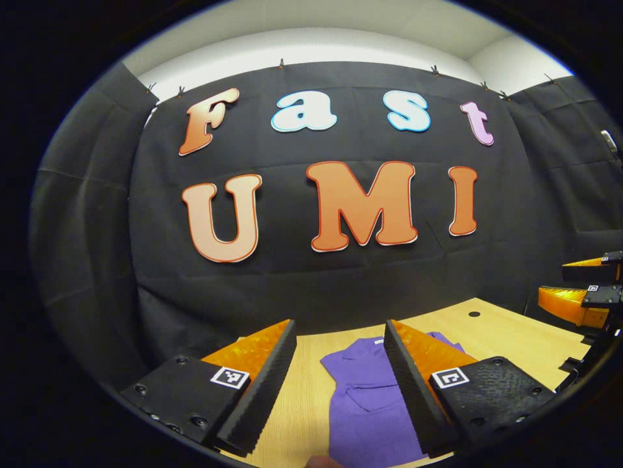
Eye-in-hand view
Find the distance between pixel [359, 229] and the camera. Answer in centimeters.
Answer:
I'd estimate 66.3 centimeters.
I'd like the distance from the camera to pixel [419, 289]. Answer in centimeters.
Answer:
Close to 72.2 centimeters.
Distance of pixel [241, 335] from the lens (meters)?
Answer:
About 0.774 meters from the camera.
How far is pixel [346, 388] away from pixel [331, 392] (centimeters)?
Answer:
4.3 centimeters or so.
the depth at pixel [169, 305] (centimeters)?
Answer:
Roughly 69.6 centimeters from the viewpoint.
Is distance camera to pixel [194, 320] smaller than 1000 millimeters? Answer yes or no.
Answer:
yes
